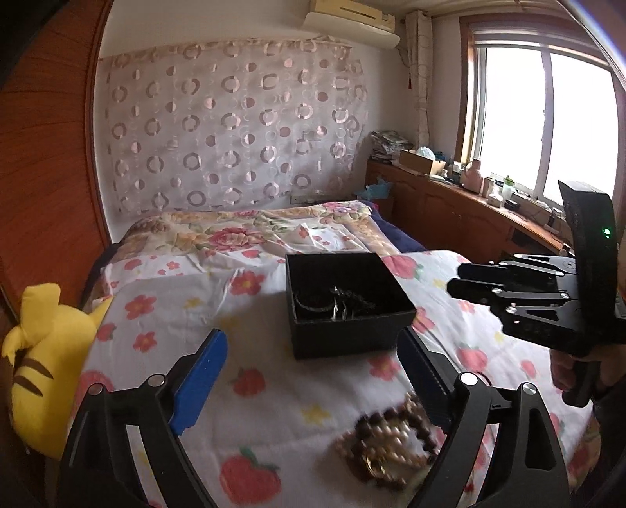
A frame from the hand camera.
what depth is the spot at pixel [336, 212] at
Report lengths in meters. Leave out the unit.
1.352
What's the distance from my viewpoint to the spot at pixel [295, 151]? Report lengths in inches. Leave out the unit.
74.3
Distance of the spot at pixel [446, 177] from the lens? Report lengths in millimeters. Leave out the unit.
1564
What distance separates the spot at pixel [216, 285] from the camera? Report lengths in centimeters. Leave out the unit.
33.6
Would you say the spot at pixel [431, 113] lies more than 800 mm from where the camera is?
yes
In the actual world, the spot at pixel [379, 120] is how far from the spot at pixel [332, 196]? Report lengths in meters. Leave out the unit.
0.912
